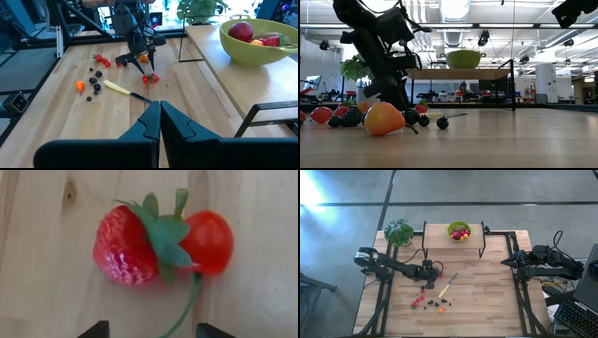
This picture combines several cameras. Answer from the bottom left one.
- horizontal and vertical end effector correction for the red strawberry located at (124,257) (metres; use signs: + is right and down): [-0.012, -0.030]
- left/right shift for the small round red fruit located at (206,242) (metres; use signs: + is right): +0.018
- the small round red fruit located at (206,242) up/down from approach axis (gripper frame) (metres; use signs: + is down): -0.036
